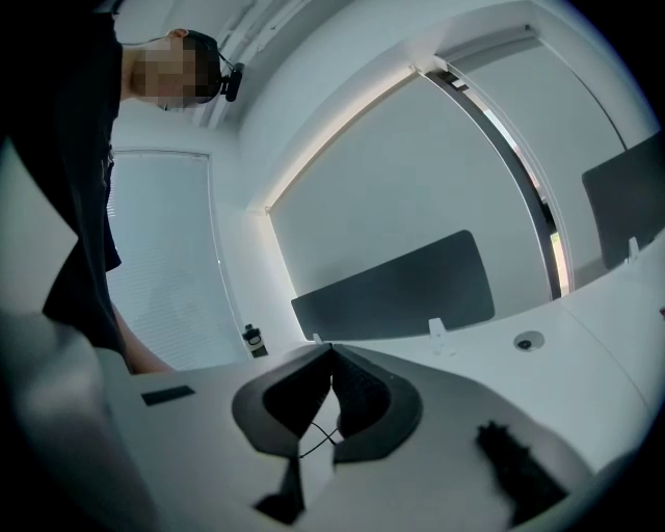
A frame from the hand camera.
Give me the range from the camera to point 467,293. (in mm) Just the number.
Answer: 320
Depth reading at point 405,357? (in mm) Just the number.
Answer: 356
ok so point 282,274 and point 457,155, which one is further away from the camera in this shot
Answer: point 282,274
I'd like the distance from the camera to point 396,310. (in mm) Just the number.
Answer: 453
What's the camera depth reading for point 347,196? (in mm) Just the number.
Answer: 680
